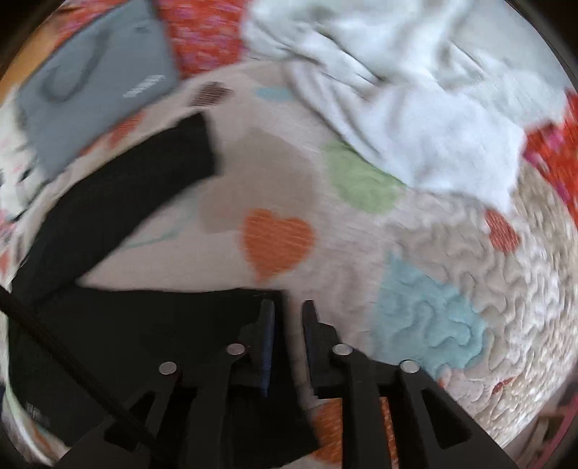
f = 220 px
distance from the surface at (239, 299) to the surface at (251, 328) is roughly 2.4 inches
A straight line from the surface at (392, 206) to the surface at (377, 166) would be 1.6 inches long.
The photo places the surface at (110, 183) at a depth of 7.7 inches.
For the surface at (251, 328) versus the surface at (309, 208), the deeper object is the surface at (309, 208).
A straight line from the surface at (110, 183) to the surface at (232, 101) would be 7.6 inches long.
